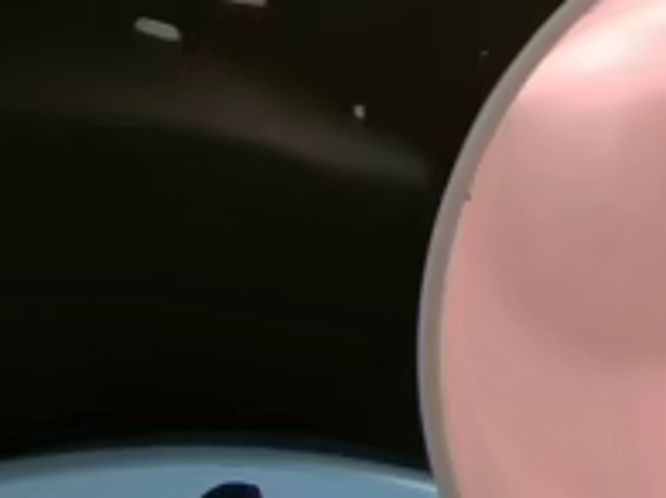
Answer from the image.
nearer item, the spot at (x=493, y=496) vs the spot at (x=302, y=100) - the spot at (x=493, y=496)
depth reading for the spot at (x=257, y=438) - 6.9 inches
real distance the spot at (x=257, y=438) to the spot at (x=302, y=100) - 2.0 inches
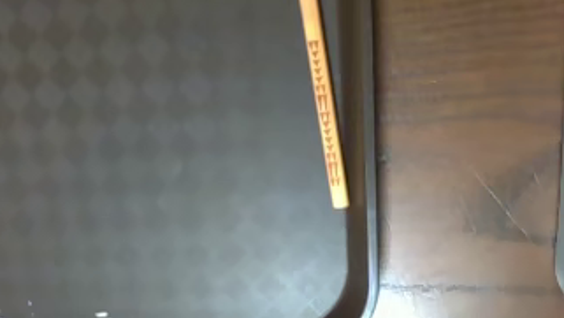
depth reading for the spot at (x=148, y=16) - 10.2 inches
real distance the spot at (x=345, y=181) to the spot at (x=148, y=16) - 4.4 inches
